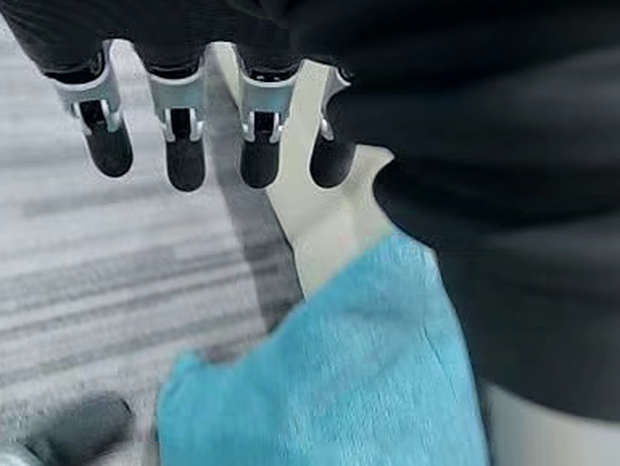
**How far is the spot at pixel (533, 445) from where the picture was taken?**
Roughly 6.7 cm.

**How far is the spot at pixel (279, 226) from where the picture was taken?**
Roughly 73.3 cm.

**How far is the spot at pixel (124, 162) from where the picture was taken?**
Roughly 17.3 cm.

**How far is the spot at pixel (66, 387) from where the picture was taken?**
Roughly 53.3 cm.

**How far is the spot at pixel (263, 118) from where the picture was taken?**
Roughly 17.1 cm.

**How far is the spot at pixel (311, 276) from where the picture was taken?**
Roughly 61.7 cm.

